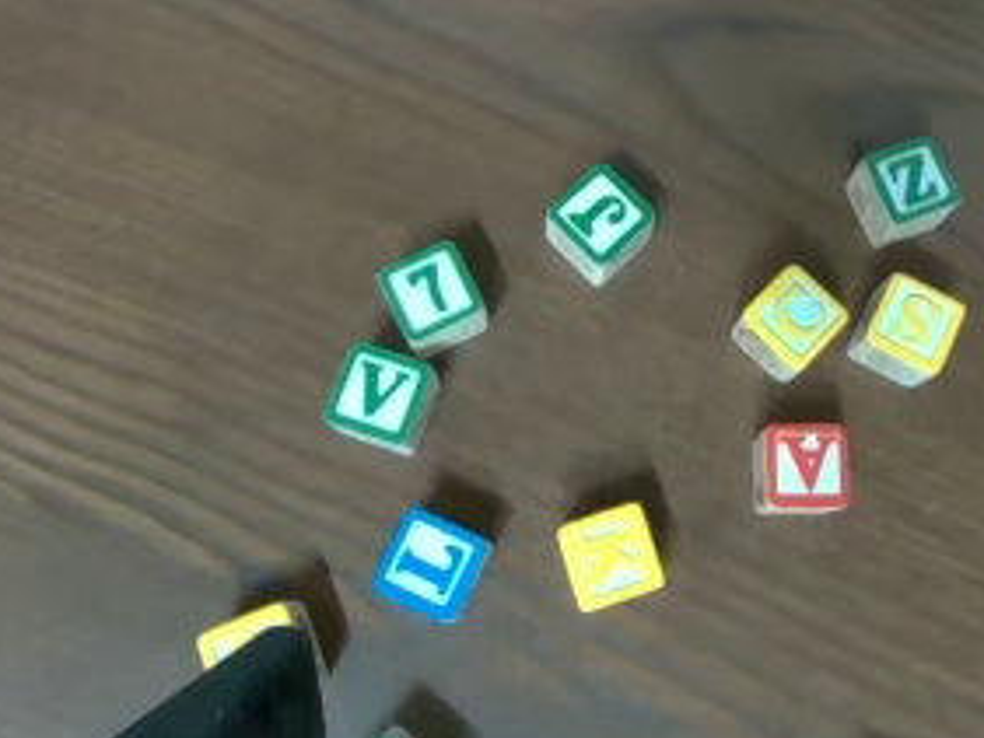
[request] If the blue cube at (435, 554) were exchanged with the yellow-topped cube at (912, 323), would the blue cube at (435, 554) have to travel leftward in the camera's view?
[reply] No
[request] Were the yellow-edged cube at (796, 313) and the green block at (383, 393) swapped, would the camera then see the yellow-edged cube at (796, 313) to the left or right of the green block at (383, 393)?
[reply] Left
[request] Which direction, right or left, would you tug the yellow-edged cube at (796, 313) to get it farther from the middle of the image?
[reply] Right
[request] If the picture were reflected across its vertical centre line, is the yellow-topped cube at (912, 323) then to the left or right of the green block at (383, 393)?
[reply] Left
